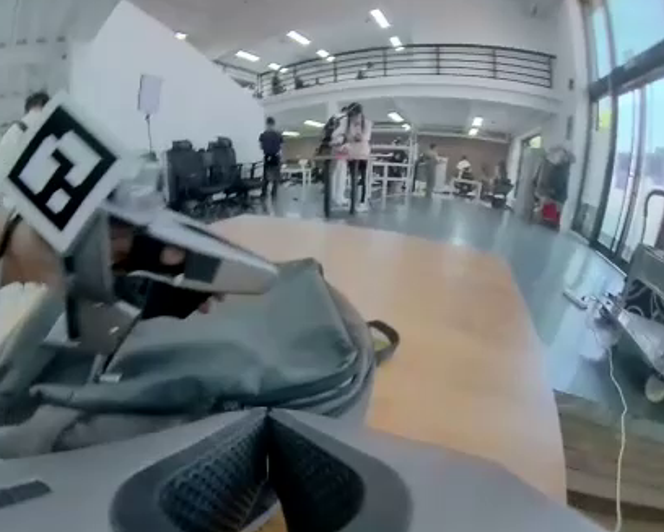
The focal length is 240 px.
What distance separates pixel (131,230) from the camera?
1. 28.7 centimetres
2. 10.6 centimetres
3. 47.2 centimetres
4. 17.5 centimetres
2. 10.6 centimetres
depth from camera for pixel (170,241)
1. 28.3 centimetres
2. 43.2 centimetres
3. 12.2 centimetres
4. 18.6 centimetres
3. 12.2 centimetres
Depth order question: does pixel (83,279) come after pixel (218,161) going away from the camera?
1. No
2. Yes
1. No
